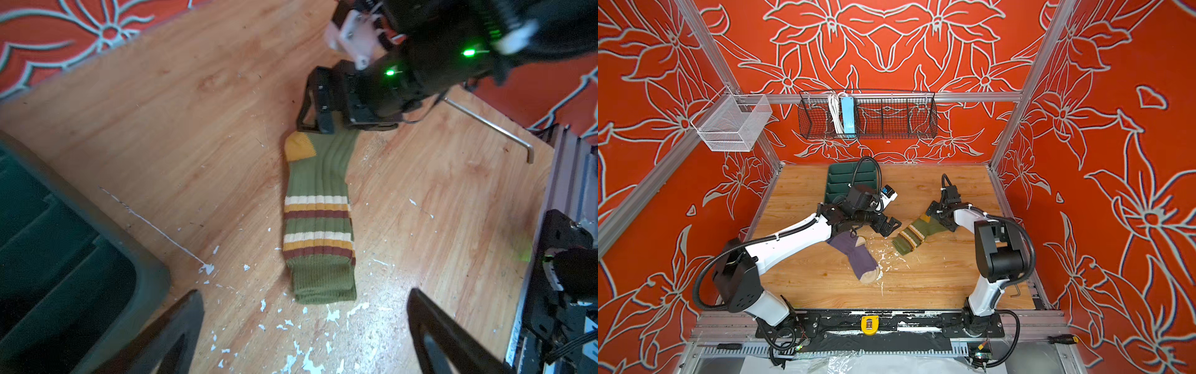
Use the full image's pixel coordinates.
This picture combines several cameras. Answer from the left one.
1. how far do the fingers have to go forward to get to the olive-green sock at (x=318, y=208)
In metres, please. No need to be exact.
0.18
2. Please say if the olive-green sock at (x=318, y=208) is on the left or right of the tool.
right
